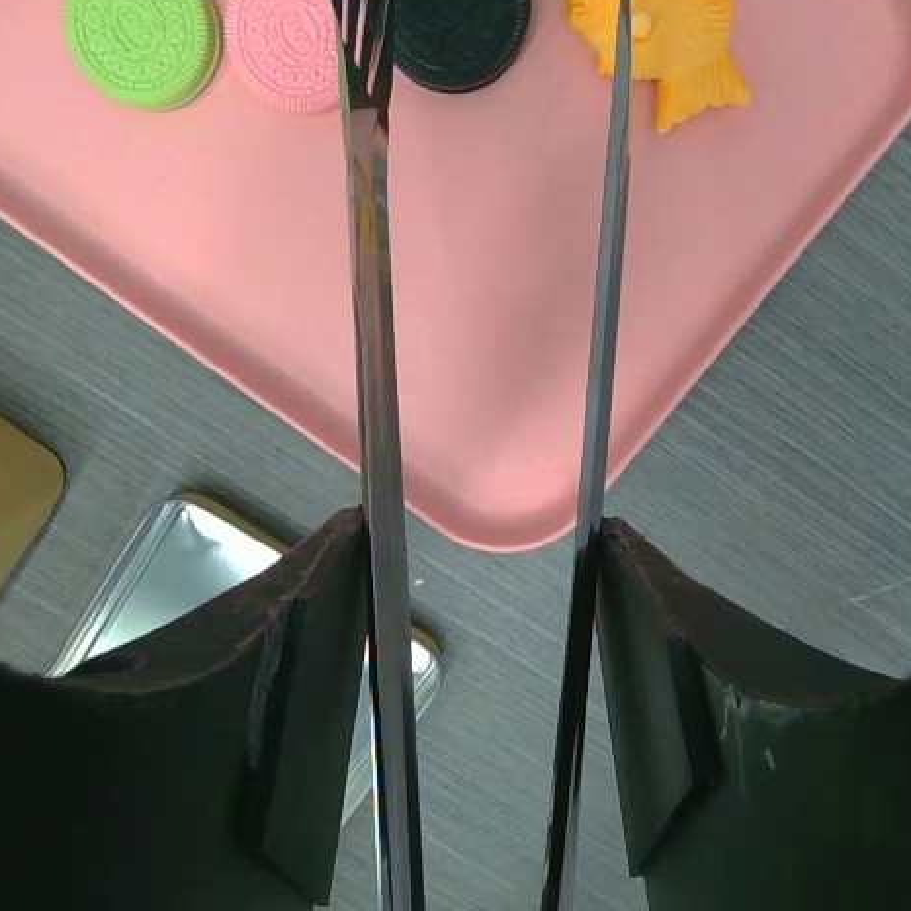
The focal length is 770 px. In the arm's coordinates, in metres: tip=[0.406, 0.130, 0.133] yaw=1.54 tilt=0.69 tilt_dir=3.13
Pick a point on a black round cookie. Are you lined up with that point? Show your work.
Black round cookie: at (462, 22)
Spot straight below the gripper: (494, 433)
Offset right in the picture ≈ -0.010 m
Offset up in the picture ≈ 0.123 m
Picture right, in the arm's axes = (cos(yaw), sin(yaw)) = (cos(1.54), sin(1.54)) = (0.031, 1.000)
Picture up, in the arm's axes = (-sin(yaw), cos(yaw)) = (-1.000, 0.031)
Move = offset right · picture right + offset up · picture up = -0.010 · (0.031, 1.000) + 0.123 · (-1.000, 0.031) = (-0.123, -0.006) m
Goal = tip + move = (0.406, 0.130) + (-0.123, -0.006) = (0.283, 0.124) m
Length of the move = √((-0.123)² + (-0.006)²) = 0.123 m
Lined up (within 0.02 m)? 0.123 ≥ 0.02, so no
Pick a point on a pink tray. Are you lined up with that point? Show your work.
Pink tray: at (202, 212)
Spot straight below the gripper: (494, 433)
Offset right in the picture ≈ -0.094 m
Offset up in the picture ≈ 0.071 m
Picture right, in the arm's axes = (cos(yaw), sin(yaw)) = (cos(1.54), sin(1.54)) = (0.031, 1.000)
Picture up, in the arm's axes = (-sin(yaw), cos(yaw)) = (-1.000, 0.031)
Move = offset right · picture right + offset up · picture up = -0.094 · (0.031, 1.000) + 0.071 · (-1.000, 0.031) = (-0.074, -0.092) m
Goal = tip + move = (0.406, 0.130) + (-0.074, -0.092) = (0.332, 0.038) m
Length of the move = √((-0.074)² + (-0.092)²) = 0.118 m
Lined up (within 0.02 m)? 0.118 ≥ 0.02, so no
